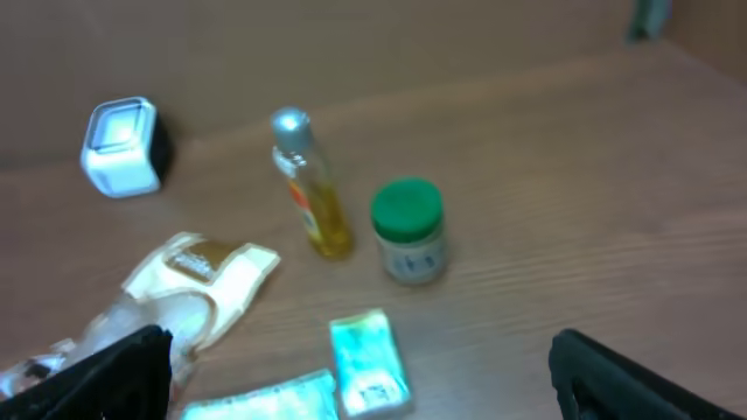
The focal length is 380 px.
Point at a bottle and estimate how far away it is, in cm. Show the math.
Position in the image: (299, 158)
Edges: (291, 192), (331, 175)
Size in pixels = √((331 − 291)² + (192 − 175)²) = 43 px
True size ≈ 4.0 cm
Distance = focal length × true size / size in pixels = 380 × 4.0 / 43 = 35.3 cm
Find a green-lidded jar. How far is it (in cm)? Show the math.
Position in the image: (405, 204)
Edges: (404, 179), (412, 284)
Size in pixels = √((412 − 404)² + (284 − 179)²) = 105 px
True size ≈ 10.1 cm
Distance = focal length × true size / size in pixels = 380 × 10.1 / 105 = 36.6 cm
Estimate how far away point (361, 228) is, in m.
0.442
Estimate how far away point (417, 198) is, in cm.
34.3
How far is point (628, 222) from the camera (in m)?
0.388
